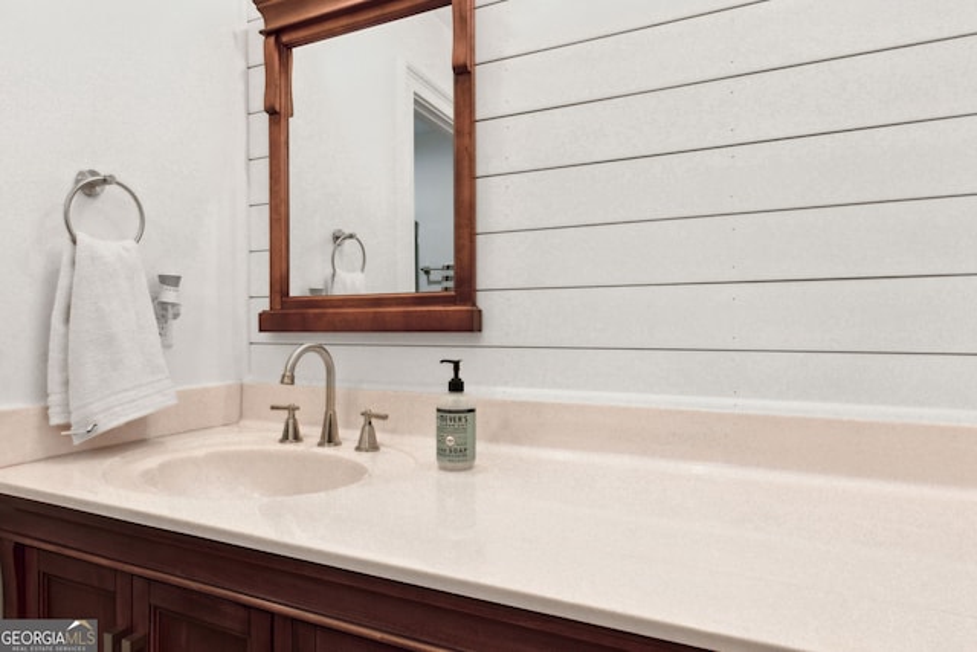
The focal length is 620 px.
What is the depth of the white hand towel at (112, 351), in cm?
113.4
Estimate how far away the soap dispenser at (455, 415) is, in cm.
103.3
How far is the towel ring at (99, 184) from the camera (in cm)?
118.8
